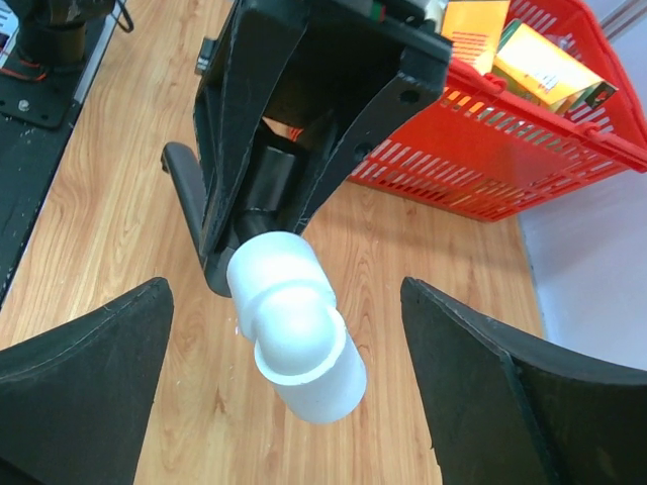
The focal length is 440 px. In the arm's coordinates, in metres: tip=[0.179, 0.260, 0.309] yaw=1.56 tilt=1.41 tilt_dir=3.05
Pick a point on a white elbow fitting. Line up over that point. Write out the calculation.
White elbow fitting: at (308, 359)
Going straight down, the gripper lands at: (273, 292)
Gap right in the image ≈ 0.010 m
Gap up in the image ≈ -0.023 m
Image right, in the arm's axes = (cos(yaw), sin(yaw)) = (cos(1.56), sin(1.56)) = (0.011, 1.000)
Image up, in the arm's axes = (-sin(yaw), cos(yaw)) = (-1.000, 0.011)
Move = gap right × image right + gap up × image up = 0.010 × (0.011, 1.000) + (-0.023) × (-1.000, 0.011) = (0.023, 0.010) m
New position = tip + move = (0.179, 0.260) + (0.023, 0.010) = (0.202, 0.270) m
Length of the move = √(0.023² + 0.010²) = 0.025 m
Lined up before moving (within 0.02 m)? 0.025 ≥ 0.02, so no
